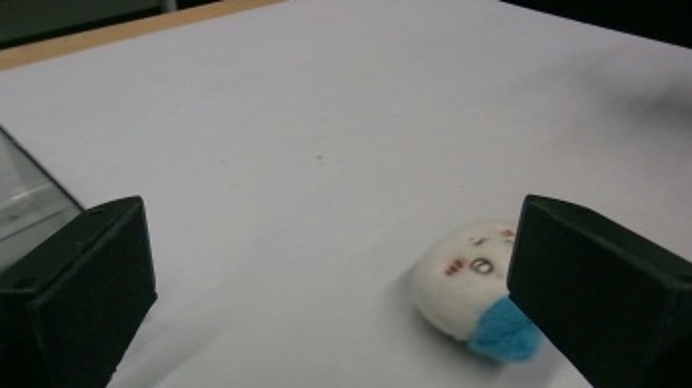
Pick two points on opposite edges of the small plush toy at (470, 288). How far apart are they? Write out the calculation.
Real size ≈ 5.1 cm
Endpoints: (457, 231), (487, 356)
Size in pixels = √((487 − 457)² + (356 − 231)²) = 129 px
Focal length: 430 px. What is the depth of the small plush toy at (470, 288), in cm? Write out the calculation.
Distance from the camera = focal length × real size / size in pixels = 430 × 5.1 / 129 = 17.0 cm
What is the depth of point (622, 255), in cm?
7.1
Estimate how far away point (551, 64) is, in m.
0.392
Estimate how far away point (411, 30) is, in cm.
44.8
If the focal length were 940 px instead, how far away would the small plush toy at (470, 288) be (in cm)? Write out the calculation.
Distance from the camera = focal length × real size / size in pixels = 940 × 5.1 / 129 = 37.2 cm
